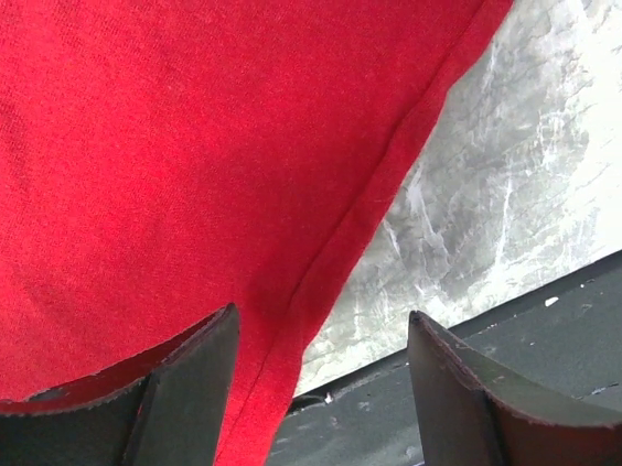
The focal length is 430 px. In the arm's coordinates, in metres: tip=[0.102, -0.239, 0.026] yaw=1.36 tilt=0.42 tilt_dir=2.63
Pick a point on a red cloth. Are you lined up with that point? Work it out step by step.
Red cloth: at (194, 156)
Where the gripper would land: (318, 295)
Gap right in the image ≈ -0.038 m
Gap up in the image ≈ 0.052 m
Image right, in the arm's axes = (cos(yaw), sin(yaw)) = (cos(1.36), sin(1.36)) = (0.209, 0.978)
Image up, in the arm's axes = (-sin(yaw), cos(yaw)) = (-0.978, 0.209)
Move = gap right × image right + gap up × image up = -0.038 × (0.209, 0.978) + 0.052 × (-0.978, 0.209) = (-0.059, -0.026) m
New position = tip + move = (0.102, -0.239) + (-0.059, -0.026) = (0.043, -0.265) m
Length of the move = √((-0.059)² + (-0.026)²) = 0.064 m
Lined up (within 0.02 m)? 0.064 ≥ 0.02, so no
